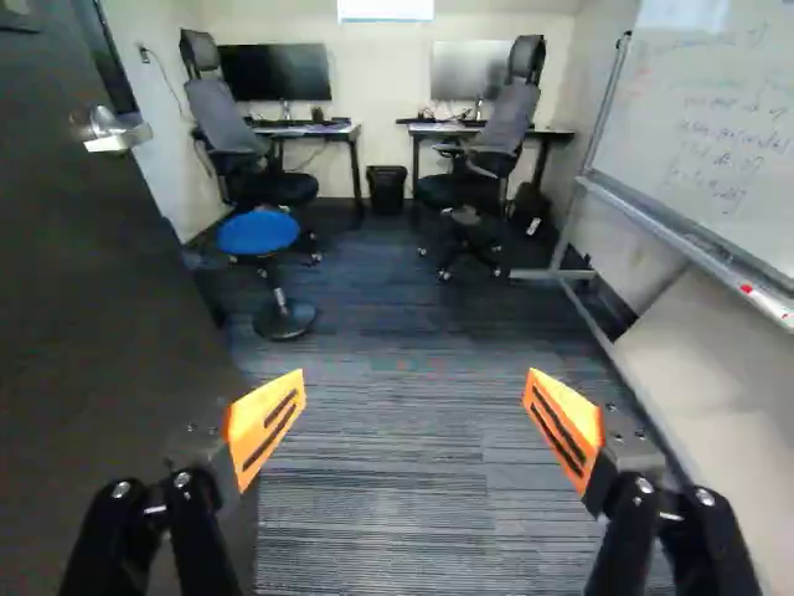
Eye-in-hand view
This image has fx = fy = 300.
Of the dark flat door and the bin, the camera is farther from the bin.
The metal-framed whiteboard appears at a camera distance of 81.8 cm.
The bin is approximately 30.8 cm in width.
